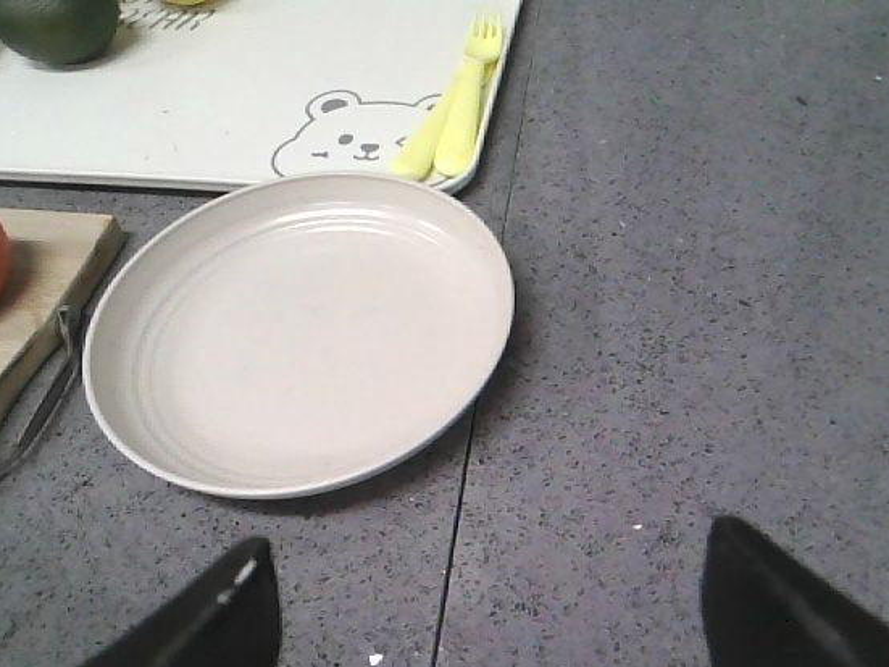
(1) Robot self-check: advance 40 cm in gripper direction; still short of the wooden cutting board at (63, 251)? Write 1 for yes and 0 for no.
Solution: 0
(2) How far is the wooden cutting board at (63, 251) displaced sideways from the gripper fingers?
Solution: left by 22.8 cm
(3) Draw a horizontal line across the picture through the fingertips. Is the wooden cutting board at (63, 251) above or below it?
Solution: above
